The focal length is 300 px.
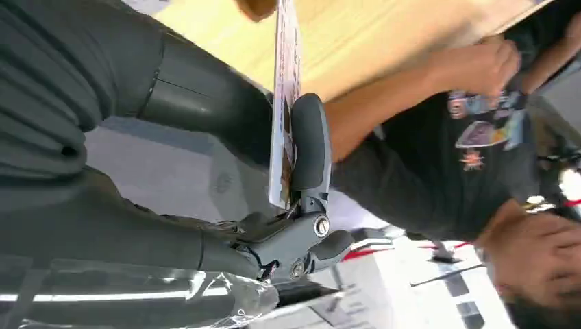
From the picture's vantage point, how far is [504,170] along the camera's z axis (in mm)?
575

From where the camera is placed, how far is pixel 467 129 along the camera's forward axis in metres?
0.58

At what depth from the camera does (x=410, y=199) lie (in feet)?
1.82

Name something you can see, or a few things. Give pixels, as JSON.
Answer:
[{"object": "card", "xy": [285, 103]}]

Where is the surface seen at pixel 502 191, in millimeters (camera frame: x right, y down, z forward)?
(409, 48, 568)

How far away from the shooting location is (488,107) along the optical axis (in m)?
0.59

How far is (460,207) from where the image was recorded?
0.57 meters

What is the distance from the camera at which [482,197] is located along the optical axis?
1.864 feet

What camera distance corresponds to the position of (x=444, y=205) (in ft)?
1.88

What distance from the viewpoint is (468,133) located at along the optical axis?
22.93 inches
